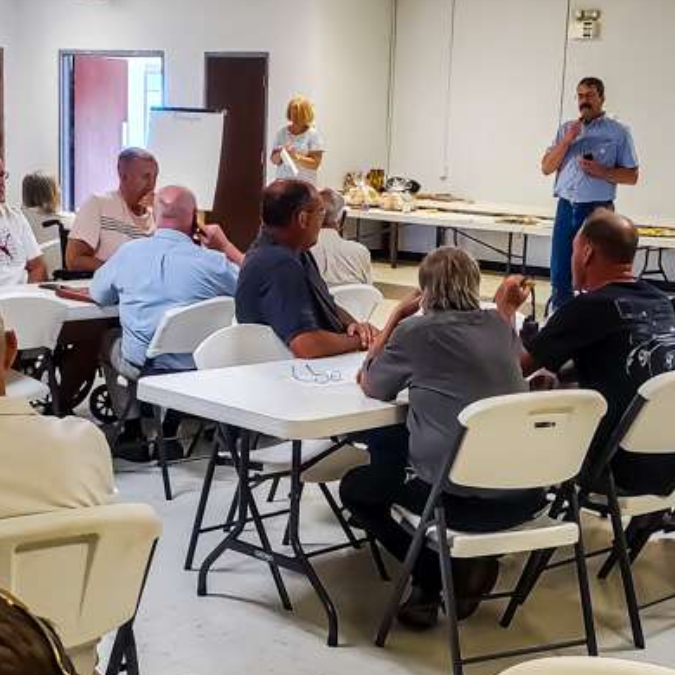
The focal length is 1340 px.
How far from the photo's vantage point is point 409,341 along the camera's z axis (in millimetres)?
3956

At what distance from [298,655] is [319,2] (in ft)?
32.2

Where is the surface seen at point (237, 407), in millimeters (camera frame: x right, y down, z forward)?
(-295, 209, 3985)

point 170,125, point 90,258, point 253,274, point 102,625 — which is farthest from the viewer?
point 170,125

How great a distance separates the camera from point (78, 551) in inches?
95.9

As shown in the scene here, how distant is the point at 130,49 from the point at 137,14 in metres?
0.39

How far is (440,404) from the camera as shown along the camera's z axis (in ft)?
12.8

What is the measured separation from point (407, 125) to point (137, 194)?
7255mm

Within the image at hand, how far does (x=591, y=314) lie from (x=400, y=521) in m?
0.90

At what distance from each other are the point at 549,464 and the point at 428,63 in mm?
10311

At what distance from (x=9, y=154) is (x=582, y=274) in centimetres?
1261

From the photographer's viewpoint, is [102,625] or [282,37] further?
[282,37]

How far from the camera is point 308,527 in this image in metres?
5.18

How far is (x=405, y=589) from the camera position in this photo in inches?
159

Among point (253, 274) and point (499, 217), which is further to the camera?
point (499, 217)

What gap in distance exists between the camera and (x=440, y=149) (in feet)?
44.5

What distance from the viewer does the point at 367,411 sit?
13.0ft

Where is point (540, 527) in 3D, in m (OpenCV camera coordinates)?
(0.59, 0.55, 3.85)

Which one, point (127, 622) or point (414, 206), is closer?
point (127, 622)

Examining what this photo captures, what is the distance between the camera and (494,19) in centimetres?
1302

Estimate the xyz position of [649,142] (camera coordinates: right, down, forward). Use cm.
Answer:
(286, -178, 1216)

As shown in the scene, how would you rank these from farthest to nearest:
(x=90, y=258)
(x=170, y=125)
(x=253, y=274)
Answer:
(x=170, y=125) > (x=90, y=258) > (x=253, y=274)

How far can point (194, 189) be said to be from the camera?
8761mm
